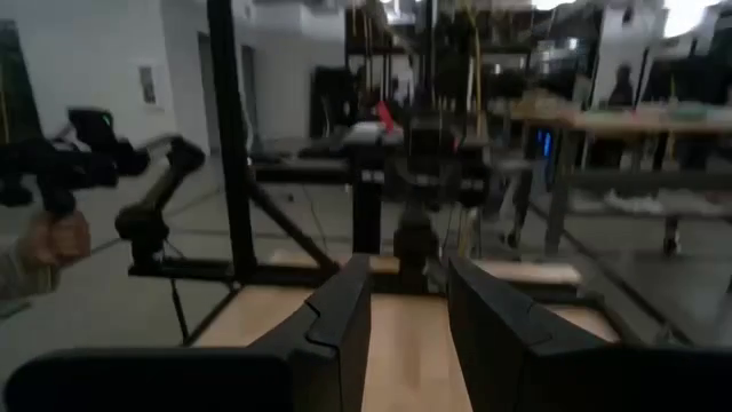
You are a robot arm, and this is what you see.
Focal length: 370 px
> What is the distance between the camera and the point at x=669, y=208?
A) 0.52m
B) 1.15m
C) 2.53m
C)
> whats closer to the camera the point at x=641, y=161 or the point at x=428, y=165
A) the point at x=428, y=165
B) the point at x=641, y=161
A)
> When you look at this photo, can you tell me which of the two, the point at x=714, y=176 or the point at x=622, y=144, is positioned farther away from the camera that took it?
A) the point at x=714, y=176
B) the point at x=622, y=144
B)
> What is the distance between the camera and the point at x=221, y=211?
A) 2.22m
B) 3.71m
B)
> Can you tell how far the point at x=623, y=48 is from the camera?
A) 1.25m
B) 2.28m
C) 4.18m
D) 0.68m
C)
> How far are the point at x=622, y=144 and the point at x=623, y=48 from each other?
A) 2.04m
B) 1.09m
B)
